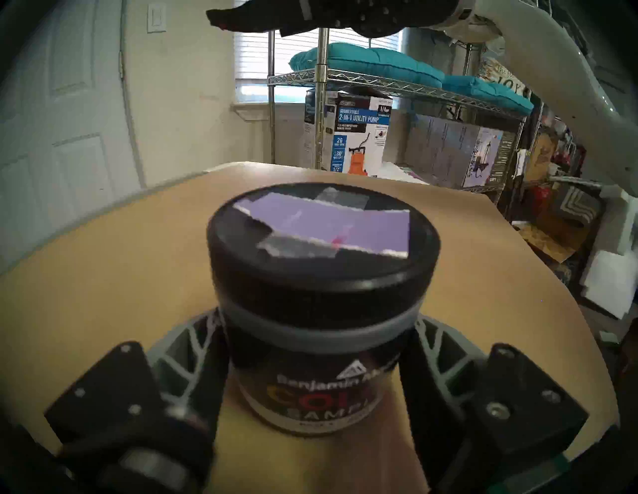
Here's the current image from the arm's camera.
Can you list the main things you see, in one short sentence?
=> I see a labelled container with a black lid on a table, a metal shelf with teal cushions and boxes, a white door and a window.
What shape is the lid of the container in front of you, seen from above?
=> Round, like a disc.
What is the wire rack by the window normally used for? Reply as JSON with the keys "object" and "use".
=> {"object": "wire rack", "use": "storing things on shelves"}
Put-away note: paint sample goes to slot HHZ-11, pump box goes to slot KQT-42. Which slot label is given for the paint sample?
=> The paint sample goes to slot HHZ-11.
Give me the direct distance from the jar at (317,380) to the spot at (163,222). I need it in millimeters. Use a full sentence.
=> The real-world distance between the jar at (317,380) and the spot at (163,222) is approximately 233 mm.
